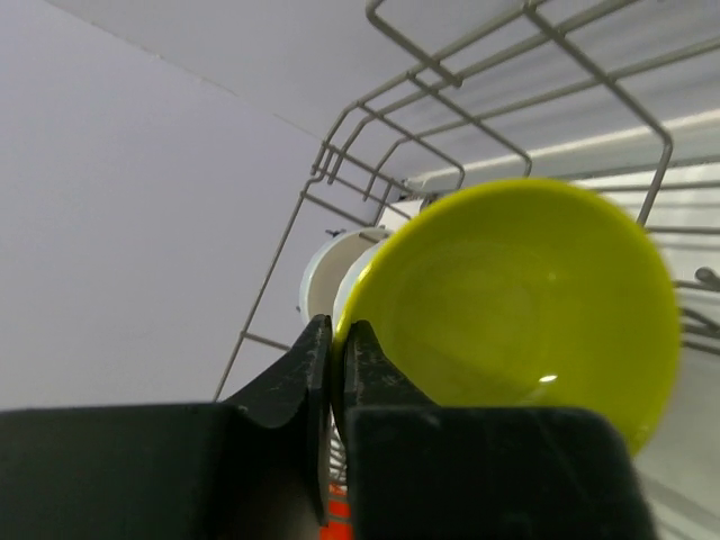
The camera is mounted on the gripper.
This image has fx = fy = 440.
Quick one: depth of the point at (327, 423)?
That's 10.7 cm.
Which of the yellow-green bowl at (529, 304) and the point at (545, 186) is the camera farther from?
The farther one is the yellow-green bowl at (529, 304).
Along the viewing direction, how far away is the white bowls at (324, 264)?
That's 34.2 cm.
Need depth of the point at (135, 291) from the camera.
Roughly 53.4 cm.
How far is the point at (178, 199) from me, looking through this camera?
About 54.6 cm.
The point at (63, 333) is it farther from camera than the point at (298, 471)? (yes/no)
Yes
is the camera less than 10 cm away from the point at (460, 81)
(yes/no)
No
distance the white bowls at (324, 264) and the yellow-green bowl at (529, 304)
Estimated: 20.2 cm.
